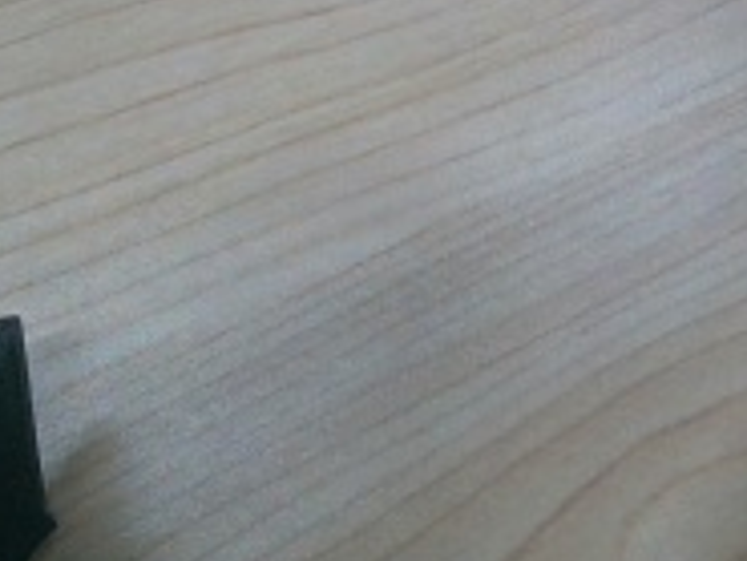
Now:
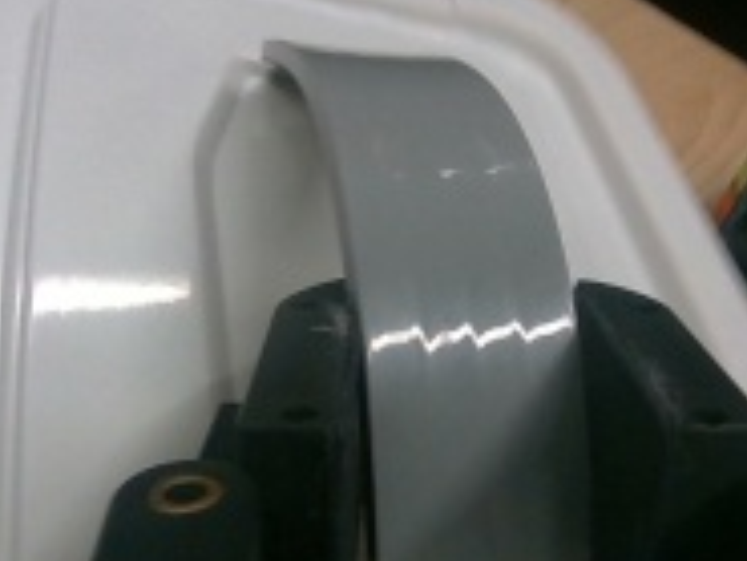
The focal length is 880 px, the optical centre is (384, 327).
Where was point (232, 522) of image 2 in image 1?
on the gripper
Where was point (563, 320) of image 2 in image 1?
moved
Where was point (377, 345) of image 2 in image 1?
moved
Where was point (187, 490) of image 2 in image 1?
on the gripper
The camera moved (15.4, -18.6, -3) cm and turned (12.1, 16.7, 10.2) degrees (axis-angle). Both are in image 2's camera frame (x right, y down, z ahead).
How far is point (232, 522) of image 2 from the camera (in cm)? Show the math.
In image 1: it moves with the camera, so can't triangulate
Depth: about 6.8 cm
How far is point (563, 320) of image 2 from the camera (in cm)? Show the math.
In image 1: it moved, so can't triangulate
Depth: about 10.1 cm
